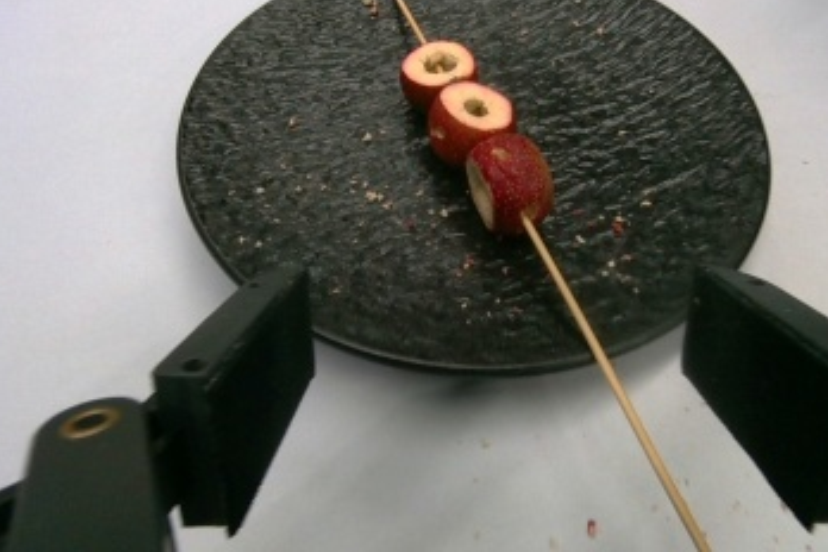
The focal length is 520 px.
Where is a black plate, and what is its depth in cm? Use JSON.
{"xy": [296, 160], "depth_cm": 18.4}
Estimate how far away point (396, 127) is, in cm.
20.0
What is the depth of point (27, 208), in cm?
18.8
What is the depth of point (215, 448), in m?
0.06
